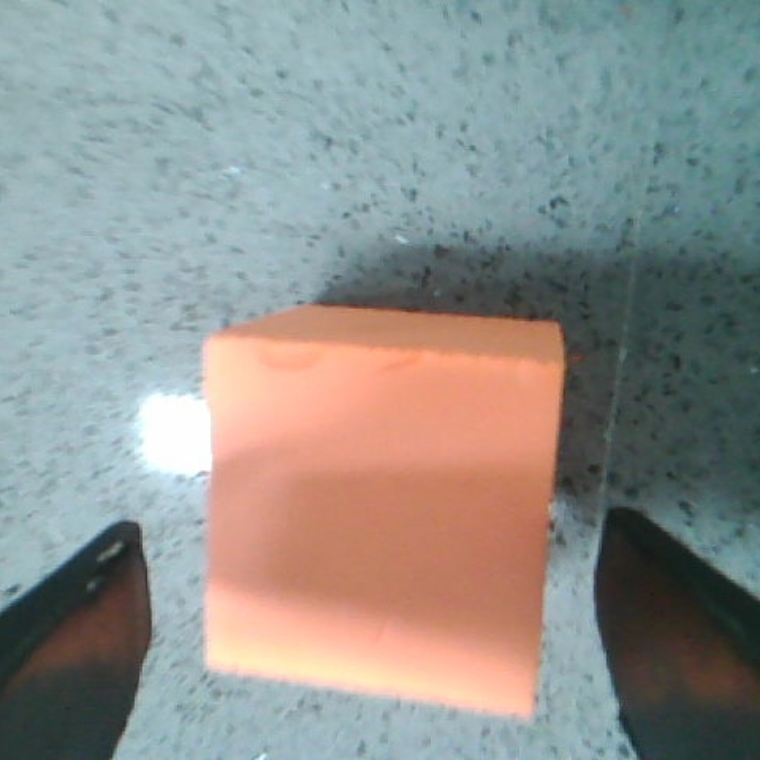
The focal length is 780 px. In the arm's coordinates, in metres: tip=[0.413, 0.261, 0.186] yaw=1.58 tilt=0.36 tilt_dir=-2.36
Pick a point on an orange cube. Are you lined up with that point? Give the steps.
Orange cube: at (387, 439)
Going straight down, the gripper lands at: (408, 547)
Gap right in the picture ~ -0.003 m
Gap up in the picture ~ 0.018 m
Picture right, in the arm's axes = (cos(yaw), sin(yaw)) = (cos(1.58), sin(1.58)) = (-0.009, 1.000)
Picture up, in the arm's axes = (-sin(yaw), cos(yaw)) = (-1.000, -0.009)
Move = gap right * picture right + gap up * picture up = -0.003 * (-0.009, 1.000) + 0.018 * (-1.000, -0.009) = (-0.018, -0.003) m
Goal = tip + move = (0.413, 0.261) + (-0.018, -0.003) = (0.395, 0.258) m
Distance to move = sqrt((-0.018)**2 + (-0.003)**2) = 0.018 m
Lined up (within 0.02 m)? 0.018 < 0.02, so yes
